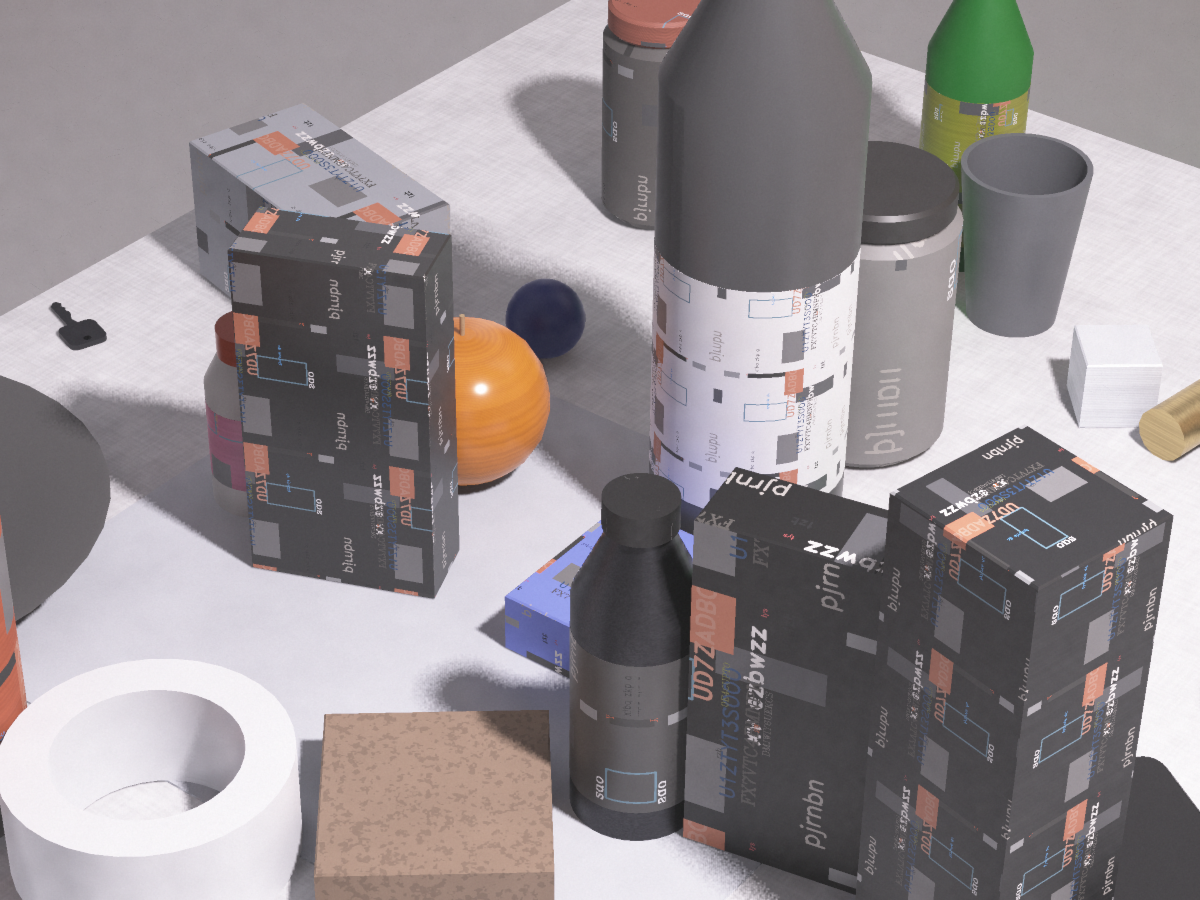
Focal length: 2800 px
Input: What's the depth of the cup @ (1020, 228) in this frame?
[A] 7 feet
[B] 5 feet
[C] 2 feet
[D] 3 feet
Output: B
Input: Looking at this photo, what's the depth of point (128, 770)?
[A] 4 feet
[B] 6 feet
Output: A
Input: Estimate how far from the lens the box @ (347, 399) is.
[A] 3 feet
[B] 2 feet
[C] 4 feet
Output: C
